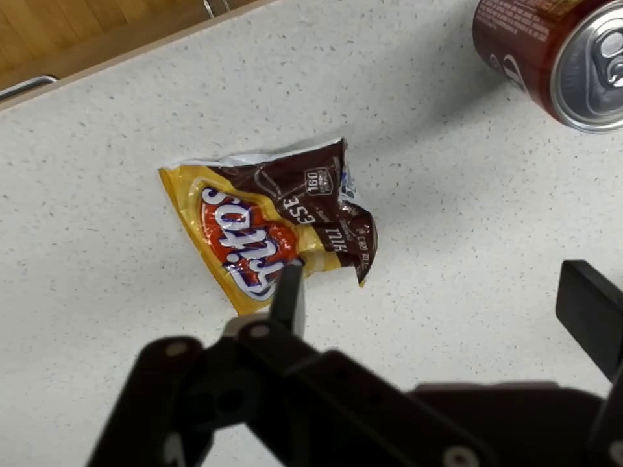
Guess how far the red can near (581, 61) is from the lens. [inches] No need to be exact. about 7 in
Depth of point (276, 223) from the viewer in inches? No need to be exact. about 12 in
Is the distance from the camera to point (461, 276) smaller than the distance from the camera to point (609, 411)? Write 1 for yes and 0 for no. 0
